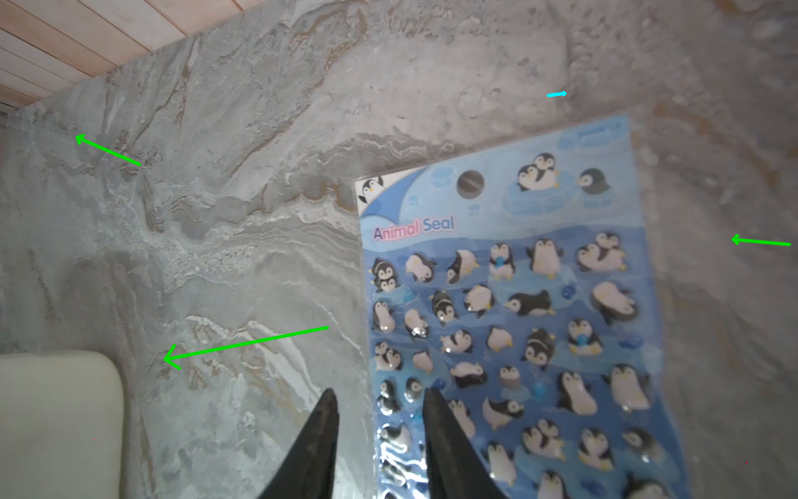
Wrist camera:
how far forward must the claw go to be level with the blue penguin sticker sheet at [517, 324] Still 14 millimetres.
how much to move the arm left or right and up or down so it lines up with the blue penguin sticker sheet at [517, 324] Slide 45 millimetres to the right and 22 millimetres up.
